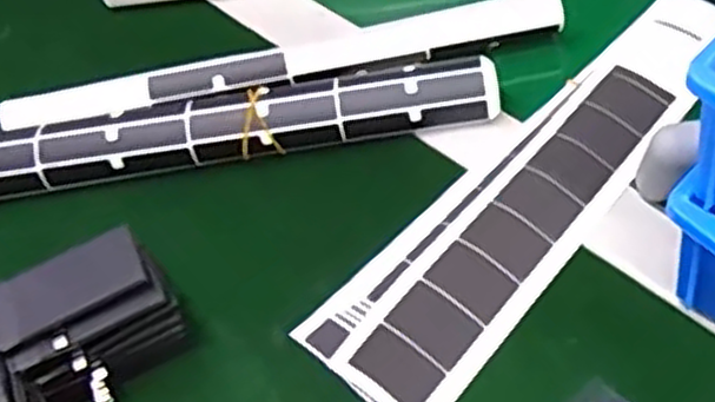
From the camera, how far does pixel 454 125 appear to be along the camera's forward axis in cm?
43.2

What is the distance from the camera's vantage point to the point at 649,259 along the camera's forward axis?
14.84 inches

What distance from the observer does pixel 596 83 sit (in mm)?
431

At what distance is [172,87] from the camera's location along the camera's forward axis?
470mm

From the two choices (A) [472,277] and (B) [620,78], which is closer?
(A) [472,277]

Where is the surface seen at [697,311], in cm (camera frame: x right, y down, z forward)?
(13.6, 4.5, 34.0)

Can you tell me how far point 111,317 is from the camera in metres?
0.361

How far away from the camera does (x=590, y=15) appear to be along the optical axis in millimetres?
526

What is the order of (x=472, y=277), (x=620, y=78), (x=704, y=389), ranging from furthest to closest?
(x=620, y=78), (x=472, y=277), (x=704, y=389)

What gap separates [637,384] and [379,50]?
22.1 cm

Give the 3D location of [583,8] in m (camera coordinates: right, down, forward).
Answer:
(0.139, -0.118, 0.528)

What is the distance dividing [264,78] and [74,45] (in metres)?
0.142

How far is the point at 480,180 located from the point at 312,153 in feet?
0.292

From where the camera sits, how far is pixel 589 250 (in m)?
0.379

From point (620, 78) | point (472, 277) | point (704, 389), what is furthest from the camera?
point (620, 78)

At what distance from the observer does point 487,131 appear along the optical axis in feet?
1.413

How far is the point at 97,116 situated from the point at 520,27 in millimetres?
222

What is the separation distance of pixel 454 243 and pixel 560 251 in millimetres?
46

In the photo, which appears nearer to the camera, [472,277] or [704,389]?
[704,389]

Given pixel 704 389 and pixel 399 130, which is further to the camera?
pixel 399 130

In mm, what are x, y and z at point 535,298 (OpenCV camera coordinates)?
(75, 41, 369)

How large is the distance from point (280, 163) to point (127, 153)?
0.072m

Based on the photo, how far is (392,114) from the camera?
1.411 feet
